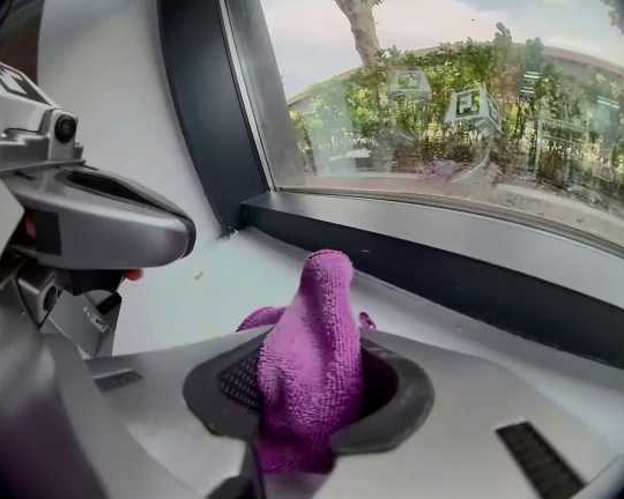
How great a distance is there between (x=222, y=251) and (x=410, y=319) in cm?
29.0

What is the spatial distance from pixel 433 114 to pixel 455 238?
0.401 feet

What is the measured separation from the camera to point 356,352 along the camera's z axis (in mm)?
68

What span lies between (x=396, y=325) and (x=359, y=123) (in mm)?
217

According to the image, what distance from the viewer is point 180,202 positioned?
271 millimetres

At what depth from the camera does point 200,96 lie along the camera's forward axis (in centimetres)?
19.7

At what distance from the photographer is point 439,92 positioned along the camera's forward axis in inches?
4.04

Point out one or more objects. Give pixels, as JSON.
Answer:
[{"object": "rail", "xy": [558, 134]}, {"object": "cloth", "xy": [314, 350]}]

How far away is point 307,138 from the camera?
24.5 cm

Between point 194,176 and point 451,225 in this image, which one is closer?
point 451,225

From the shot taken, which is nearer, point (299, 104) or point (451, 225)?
point (451, 225)

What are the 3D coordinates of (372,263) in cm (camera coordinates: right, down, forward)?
(5.4, 1.3, 15.0)

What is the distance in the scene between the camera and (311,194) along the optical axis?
0.849 feet

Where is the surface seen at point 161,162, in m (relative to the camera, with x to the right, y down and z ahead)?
(-0.263, -0.146, 0.226)

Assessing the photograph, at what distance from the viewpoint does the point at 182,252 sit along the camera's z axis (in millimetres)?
77

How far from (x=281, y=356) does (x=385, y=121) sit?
0.225m

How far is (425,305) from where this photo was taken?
0.121 m

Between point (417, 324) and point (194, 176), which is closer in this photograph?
point (417, 324)
